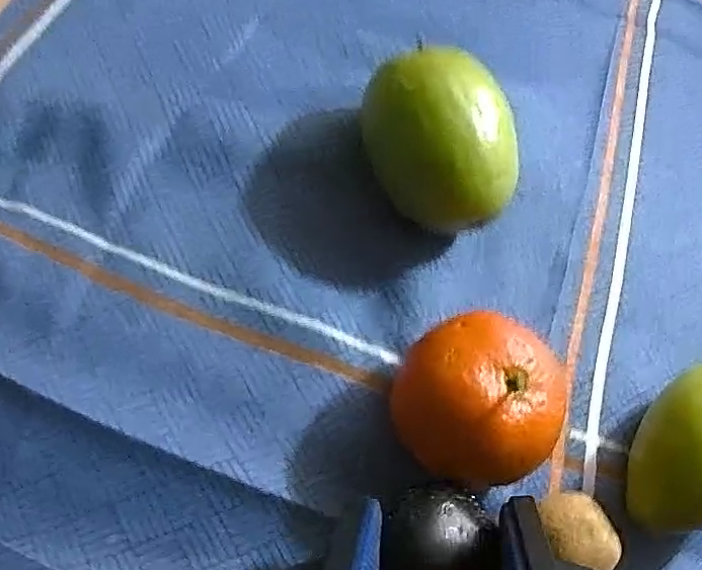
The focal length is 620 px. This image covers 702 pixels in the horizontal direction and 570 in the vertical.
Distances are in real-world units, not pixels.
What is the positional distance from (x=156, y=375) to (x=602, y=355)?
0.12 meters

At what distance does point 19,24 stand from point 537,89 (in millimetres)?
172

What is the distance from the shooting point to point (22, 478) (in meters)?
0.12

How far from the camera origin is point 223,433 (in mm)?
137

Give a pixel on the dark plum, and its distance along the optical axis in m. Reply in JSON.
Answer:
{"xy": [443, 540], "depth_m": 0.115}

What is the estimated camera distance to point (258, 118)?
17.0 cm

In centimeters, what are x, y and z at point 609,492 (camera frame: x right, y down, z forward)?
(6.8, 5.5, 14.8)

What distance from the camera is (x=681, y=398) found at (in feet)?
0.45

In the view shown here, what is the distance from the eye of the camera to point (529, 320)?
6.38 inches

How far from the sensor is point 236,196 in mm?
160

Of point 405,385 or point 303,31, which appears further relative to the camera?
point 303,31

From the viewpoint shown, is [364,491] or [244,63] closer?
[364,491]

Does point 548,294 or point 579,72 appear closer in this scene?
point 548,294

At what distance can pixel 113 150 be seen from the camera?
0.520 ft

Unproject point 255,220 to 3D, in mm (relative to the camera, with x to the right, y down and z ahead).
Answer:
(-25, -17, 158)

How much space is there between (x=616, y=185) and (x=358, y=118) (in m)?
0.08

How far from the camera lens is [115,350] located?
14.0cm

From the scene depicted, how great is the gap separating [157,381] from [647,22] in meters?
0.23
